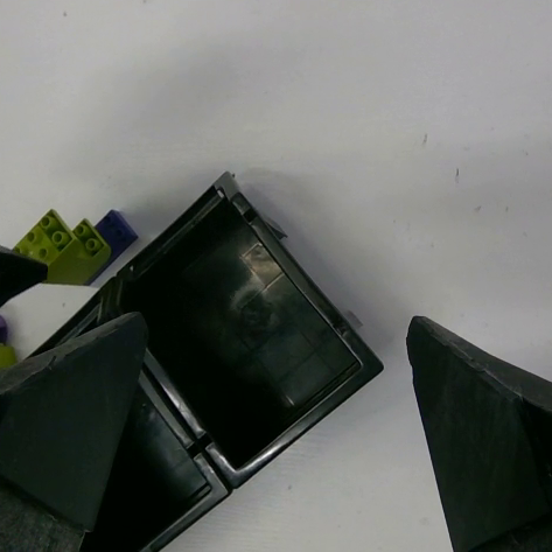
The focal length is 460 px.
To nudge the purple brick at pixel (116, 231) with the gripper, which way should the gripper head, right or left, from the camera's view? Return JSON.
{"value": "left"}

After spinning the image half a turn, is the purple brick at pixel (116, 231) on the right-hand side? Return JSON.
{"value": "yes"}

